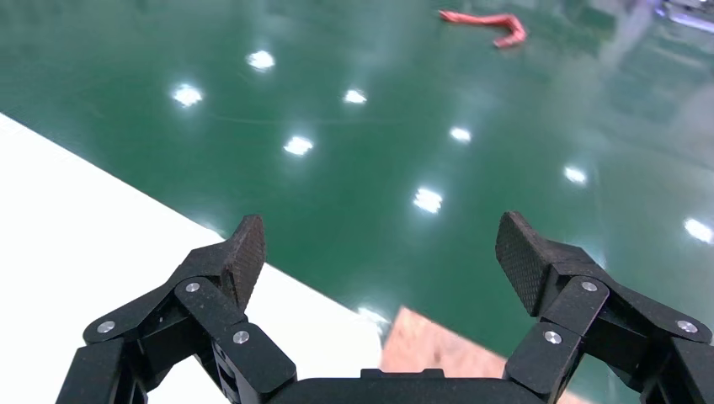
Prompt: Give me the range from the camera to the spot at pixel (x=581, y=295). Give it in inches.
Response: 3.7 inches

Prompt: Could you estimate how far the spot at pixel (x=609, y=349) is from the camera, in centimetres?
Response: 9.7 centimetres

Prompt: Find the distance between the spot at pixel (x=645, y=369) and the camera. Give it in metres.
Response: 0.092 metres

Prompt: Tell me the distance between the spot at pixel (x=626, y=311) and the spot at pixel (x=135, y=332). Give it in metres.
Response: 0.123 metres

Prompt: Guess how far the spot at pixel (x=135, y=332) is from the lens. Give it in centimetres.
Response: 8.6 centimetres

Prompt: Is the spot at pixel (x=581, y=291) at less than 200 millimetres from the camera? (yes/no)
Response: Yes

